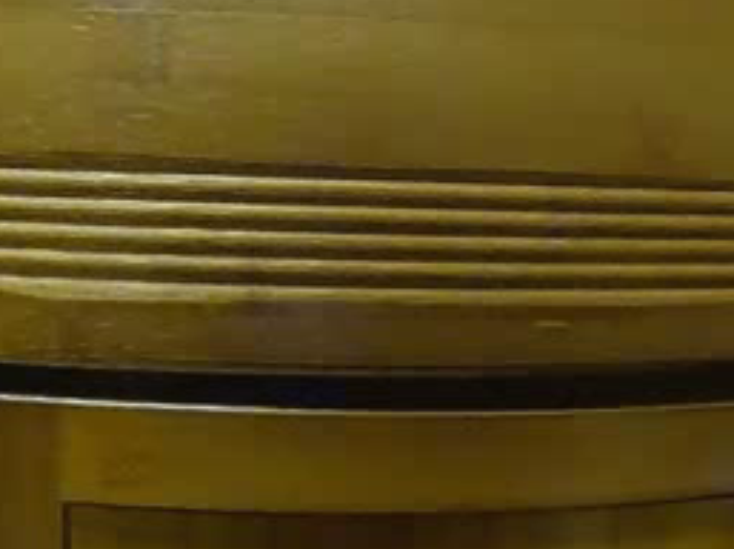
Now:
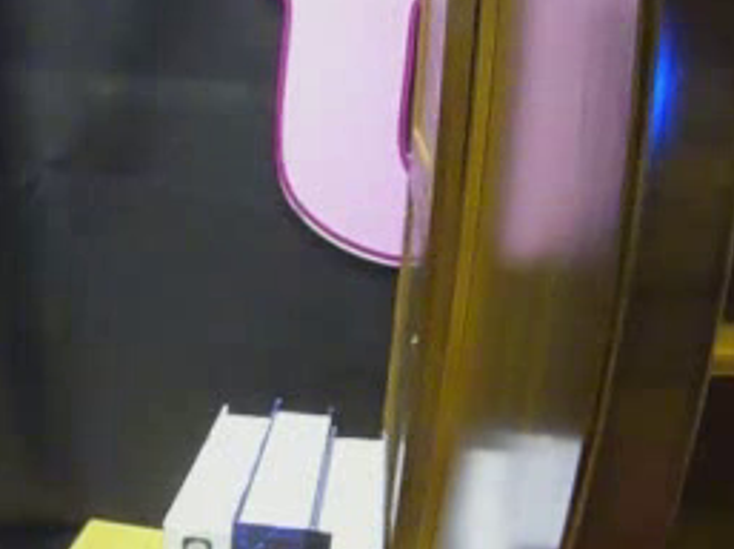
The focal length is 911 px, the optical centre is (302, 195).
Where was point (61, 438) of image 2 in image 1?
out of view
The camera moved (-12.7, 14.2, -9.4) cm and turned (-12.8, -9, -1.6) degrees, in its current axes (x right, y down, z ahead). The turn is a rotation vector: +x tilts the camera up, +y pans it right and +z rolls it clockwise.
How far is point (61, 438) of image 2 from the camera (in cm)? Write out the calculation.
Match in image 1: out of view, so can't triangulate
Estimated depth ≈ 75.6 cm
